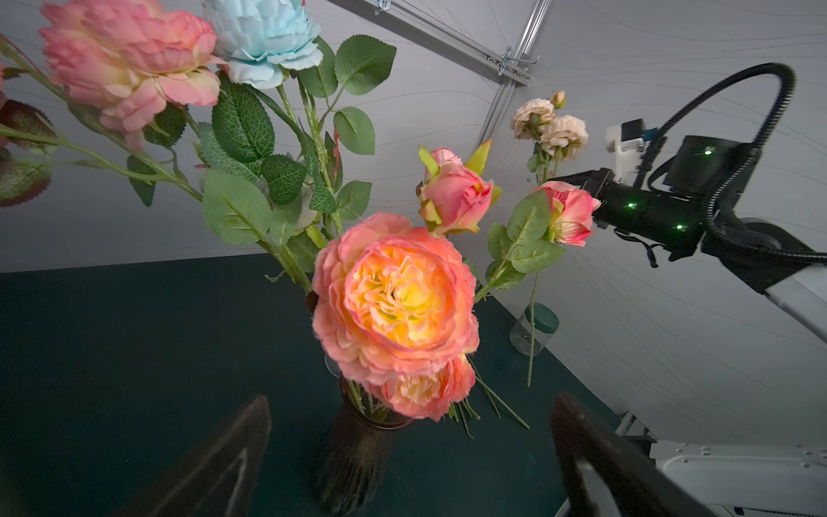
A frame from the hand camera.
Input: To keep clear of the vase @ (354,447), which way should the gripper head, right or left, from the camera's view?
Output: right
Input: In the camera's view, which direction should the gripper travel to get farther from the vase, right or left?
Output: right
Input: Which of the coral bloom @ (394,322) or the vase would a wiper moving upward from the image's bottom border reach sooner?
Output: the vase
